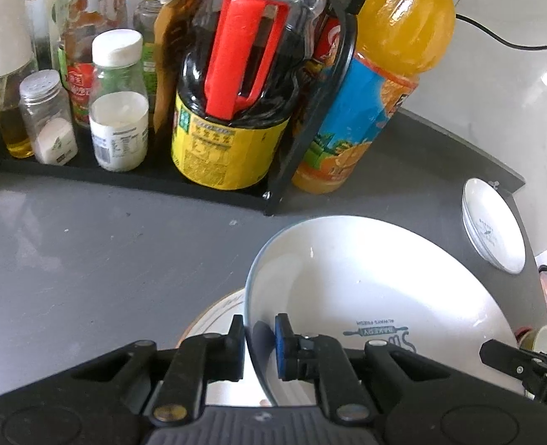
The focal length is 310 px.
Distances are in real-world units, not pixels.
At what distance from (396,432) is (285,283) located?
12.9 cm

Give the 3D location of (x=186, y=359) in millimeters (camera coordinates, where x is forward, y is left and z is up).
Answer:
(79, 25, -38)

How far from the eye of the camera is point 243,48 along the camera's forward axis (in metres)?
0.175

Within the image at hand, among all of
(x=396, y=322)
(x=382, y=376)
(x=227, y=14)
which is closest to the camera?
(x=382, y=376)

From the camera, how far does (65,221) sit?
0.250 metres

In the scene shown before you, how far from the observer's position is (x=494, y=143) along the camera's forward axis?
0.485 metres

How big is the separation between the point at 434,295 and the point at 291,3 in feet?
0.739

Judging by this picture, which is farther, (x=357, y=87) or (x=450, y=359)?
(x=357, y=87)

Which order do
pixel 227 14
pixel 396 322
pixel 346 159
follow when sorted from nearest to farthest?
1. pixel 227 14
2. pixel 396 322
3. pixel 346 159

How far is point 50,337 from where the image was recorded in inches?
7.73

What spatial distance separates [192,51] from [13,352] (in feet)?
0.931

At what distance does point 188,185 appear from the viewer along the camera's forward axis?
11.13 inches

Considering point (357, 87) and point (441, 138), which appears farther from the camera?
point (441, 138)

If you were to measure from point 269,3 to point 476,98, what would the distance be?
429 millimetres

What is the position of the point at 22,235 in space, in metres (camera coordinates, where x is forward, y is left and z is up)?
(0.227, 0.239, -0.007)

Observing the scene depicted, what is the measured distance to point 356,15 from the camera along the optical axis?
180mm

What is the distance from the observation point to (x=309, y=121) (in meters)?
0.217

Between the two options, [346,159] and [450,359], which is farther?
[346,159]

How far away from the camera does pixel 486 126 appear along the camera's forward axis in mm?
455

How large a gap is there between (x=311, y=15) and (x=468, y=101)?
1.248ft

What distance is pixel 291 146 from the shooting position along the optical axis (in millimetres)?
267

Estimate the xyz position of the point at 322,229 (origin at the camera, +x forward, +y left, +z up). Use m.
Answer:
(0.194, -0.031, -0.004)

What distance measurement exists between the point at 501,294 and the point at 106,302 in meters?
0.539
